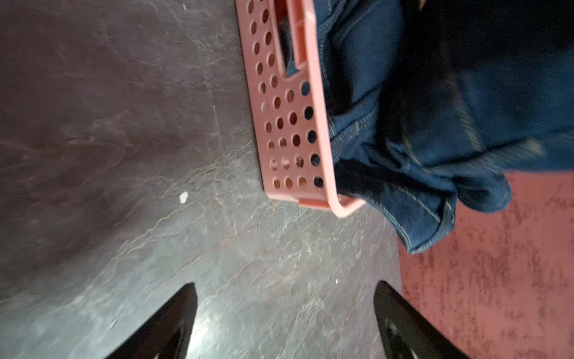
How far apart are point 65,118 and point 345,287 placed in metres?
0.333

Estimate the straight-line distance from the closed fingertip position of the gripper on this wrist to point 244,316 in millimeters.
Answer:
106

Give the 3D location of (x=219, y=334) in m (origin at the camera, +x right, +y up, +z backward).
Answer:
(-0.051, -0.114, -0.157)

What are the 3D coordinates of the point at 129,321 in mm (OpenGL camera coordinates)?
(-91, -78, -118)

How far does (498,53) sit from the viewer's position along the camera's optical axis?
121 mm

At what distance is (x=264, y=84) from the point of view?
169 millimetres

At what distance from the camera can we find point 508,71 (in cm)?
11.8

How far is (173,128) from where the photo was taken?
5.50 inches

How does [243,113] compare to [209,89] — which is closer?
[209,89]

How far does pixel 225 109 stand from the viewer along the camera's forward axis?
169 mm

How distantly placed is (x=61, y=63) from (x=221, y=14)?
11.8cm

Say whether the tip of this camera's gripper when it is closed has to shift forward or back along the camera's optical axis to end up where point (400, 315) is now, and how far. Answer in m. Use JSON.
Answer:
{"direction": "back", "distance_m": 0.020}

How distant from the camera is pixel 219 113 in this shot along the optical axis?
165 mm

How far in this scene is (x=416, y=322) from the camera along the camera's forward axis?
6.8cm

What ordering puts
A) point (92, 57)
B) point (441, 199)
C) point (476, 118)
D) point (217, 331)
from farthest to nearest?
point (441, 199) > point (217, 331) > point (476, 118) > point (92, 57)

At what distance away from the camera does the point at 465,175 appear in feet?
0.497

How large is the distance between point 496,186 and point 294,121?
17.1cm

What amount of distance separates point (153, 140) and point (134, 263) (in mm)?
71

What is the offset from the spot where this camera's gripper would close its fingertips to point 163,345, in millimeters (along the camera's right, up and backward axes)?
(-42, -4, 24)

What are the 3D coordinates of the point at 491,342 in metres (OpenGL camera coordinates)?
(0.451, -0.336, -0.440)

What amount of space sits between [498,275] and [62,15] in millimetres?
689

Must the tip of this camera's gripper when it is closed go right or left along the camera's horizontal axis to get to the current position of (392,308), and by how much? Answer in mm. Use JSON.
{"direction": "right", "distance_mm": 43}

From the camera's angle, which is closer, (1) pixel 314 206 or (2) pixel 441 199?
(1) pixel 314 206

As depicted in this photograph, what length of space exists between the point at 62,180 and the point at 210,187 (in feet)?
0.257

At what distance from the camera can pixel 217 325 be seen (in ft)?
0.513

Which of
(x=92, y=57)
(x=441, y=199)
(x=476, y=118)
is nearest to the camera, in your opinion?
(x=92, y=57)
